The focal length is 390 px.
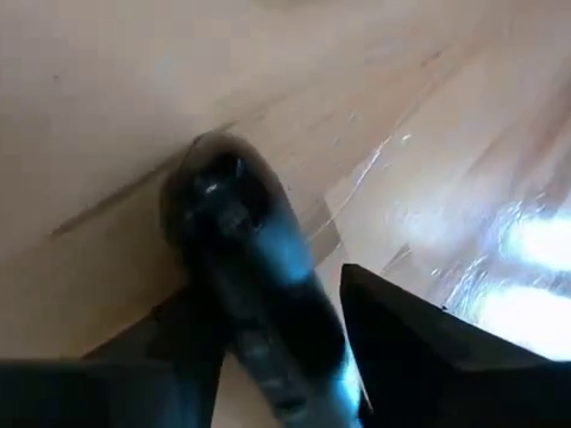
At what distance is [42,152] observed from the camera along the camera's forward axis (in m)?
0.071

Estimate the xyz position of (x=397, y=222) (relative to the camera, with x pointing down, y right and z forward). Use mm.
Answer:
(4, 45, 159)

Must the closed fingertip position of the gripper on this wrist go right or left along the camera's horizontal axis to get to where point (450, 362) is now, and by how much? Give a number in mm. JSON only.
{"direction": "right", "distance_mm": 24}

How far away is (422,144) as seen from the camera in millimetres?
166

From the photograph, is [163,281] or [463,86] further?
[463,86]

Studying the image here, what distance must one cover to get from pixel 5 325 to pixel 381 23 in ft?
0.469

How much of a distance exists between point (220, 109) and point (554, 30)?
265 millimetres

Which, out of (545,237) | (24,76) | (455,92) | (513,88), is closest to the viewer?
(24,76)

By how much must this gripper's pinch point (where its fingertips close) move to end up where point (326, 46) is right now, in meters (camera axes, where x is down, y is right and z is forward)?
(-0.072, 0.012, 0.012)

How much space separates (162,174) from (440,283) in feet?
0.490

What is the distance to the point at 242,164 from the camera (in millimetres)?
85

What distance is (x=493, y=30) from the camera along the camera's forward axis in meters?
0.200

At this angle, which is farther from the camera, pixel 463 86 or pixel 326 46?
pixel 463 86

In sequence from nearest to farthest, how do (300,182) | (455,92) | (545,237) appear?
(300,182)
(455,92)
(545,237)

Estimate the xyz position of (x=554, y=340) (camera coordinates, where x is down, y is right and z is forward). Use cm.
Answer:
(9.7, 20.4, 30.8)

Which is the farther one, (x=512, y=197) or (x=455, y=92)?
(x=512, y=197)

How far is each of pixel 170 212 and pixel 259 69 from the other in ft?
0.160

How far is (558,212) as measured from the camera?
0.982ft

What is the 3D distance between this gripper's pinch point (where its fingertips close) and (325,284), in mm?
26

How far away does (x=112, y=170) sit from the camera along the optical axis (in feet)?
0.266

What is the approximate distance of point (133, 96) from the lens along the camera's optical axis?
0.082 metres

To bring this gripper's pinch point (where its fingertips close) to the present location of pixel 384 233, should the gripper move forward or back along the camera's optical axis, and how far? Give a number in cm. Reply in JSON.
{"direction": "forward", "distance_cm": 4.4}

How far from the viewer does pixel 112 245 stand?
3.25 inches

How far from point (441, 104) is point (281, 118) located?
0.309ft

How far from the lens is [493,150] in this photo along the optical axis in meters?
0.214

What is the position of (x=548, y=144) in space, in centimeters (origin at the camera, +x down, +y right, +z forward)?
(-4.7, 17.7, 27.4)
